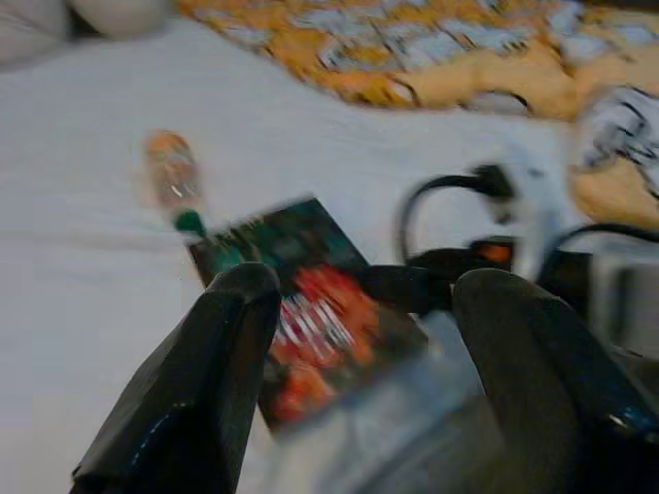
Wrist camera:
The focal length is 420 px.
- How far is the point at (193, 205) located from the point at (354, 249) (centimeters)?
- 19.4 centimeters
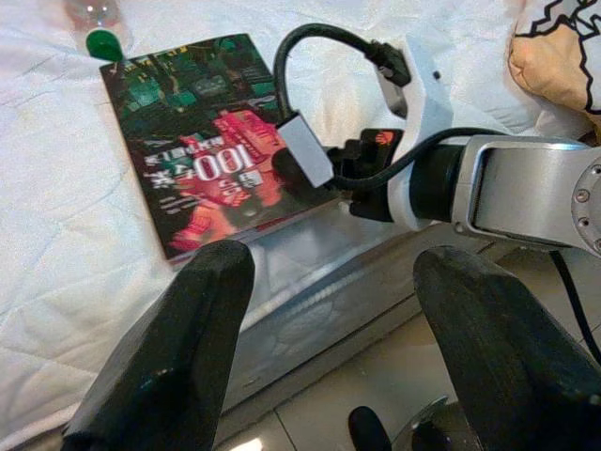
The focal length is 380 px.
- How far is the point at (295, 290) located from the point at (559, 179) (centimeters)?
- 18.8 centimeters
